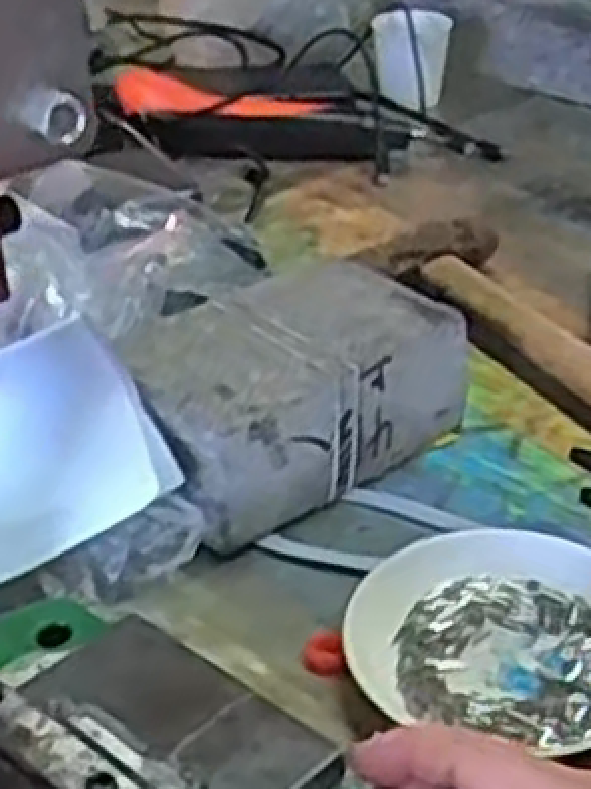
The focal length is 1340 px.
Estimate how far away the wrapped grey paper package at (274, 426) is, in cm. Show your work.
Edge pixels: (170, 447), (463, 319)
Actual size ~ 14.8 cm
Size in pixels = sqrt((463 - 170)**2 + (447 - 319)**2) = 320 px
Depth = focal length * actual size / size in pixels = 1340 * 14.8 / 320 = 62.0 cm
